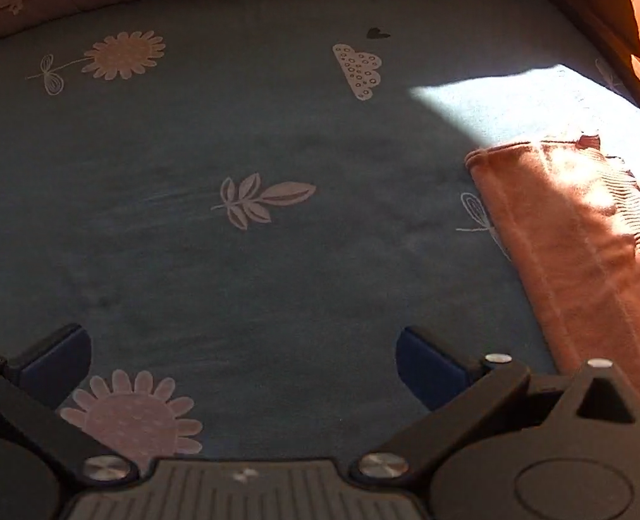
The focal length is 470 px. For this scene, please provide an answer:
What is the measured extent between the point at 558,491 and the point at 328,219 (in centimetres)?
50.2

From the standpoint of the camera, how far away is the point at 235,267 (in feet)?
1.69

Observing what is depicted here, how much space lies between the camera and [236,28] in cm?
72.7

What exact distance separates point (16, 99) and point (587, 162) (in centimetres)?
89.4

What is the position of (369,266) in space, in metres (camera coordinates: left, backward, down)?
(-0.054, -0.522, 0.008)

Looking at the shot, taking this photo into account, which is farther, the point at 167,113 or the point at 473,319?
the point at 167,113

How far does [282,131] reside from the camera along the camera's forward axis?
1.999 ft

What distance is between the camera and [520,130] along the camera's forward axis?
2.078 ft

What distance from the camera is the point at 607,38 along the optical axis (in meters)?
0.71

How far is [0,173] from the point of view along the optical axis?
1.823 feet

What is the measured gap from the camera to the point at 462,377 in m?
0.10

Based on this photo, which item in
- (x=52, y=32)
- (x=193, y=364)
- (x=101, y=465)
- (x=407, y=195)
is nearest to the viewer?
(x=101, y=465)

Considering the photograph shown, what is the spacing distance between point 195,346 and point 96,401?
0.389 ft

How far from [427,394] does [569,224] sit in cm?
51.2

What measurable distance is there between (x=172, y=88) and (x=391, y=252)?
0.40 meters

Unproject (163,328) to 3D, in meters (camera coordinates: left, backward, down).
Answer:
(0.162, -0.475, 0.074)

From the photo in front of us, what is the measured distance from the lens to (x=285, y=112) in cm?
62.5

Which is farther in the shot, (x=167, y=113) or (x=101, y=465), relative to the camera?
(x=167, y=113)

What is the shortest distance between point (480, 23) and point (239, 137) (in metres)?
0.52

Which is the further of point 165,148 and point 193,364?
point 165,148

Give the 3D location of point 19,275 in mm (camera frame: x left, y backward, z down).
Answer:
(357, -486, 25)

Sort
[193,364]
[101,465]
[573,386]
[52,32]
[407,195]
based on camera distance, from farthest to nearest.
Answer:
[52,32] → [407,195] → [193,364] → [573,386] → [101,465]

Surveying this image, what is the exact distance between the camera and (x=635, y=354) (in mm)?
448
